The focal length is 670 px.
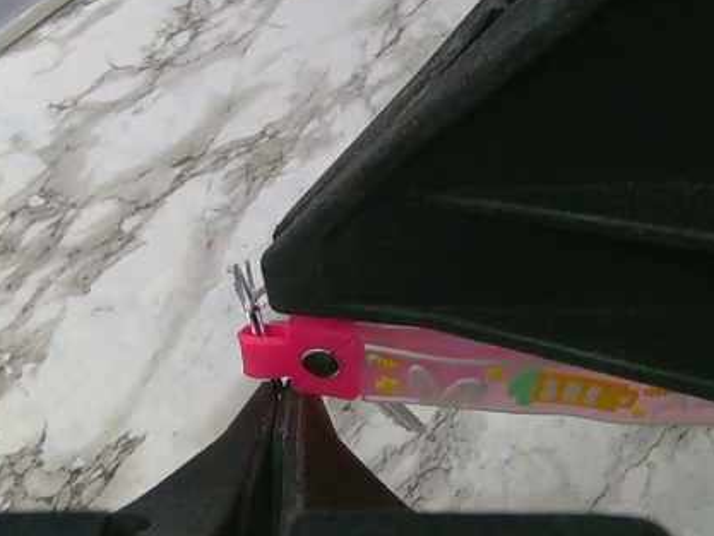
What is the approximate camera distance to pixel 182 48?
480 mm

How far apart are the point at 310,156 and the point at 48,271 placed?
0.174 metres

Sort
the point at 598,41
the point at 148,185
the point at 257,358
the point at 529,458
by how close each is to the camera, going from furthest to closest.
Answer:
1. the point at 148,185
2. the point at 529,458
3. the point at 257,358
4. the point at 598,41

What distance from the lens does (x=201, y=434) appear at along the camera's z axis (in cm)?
33.2

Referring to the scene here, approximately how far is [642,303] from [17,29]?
1.815ft

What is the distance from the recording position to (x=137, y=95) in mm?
462

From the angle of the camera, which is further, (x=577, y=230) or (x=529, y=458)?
(x=529, y=458)

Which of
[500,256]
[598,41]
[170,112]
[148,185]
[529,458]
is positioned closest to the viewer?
[598,41]

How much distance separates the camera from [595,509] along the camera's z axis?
29.4 cm

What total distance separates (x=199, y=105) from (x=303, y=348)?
359 millimetres

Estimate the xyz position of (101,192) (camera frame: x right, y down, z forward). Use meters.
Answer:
(-0.163, -0.048, 0.422)

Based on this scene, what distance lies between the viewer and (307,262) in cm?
11.1

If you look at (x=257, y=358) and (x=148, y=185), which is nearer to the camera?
(x=257, y=358)

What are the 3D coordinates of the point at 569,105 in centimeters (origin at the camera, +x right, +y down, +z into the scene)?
(2.6, -2.0, 8.7)

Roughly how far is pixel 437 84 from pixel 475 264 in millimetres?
28

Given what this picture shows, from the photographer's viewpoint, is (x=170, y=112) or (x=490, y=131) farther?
(x=170, y=112)

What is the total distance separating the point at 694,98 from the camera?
3.25 inches

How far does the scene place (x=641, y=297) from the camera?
0.330 feet

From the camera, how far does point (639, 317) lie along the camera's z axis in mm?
101

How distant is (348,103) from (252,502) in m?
0.377

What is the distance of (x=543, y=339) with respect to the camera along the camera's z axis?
0.104m

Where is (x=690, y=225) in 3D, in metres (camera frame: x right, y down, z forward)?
(0.041, -0.005, 0.085)

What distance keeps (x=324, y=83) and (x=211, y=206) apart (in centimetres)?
11.3
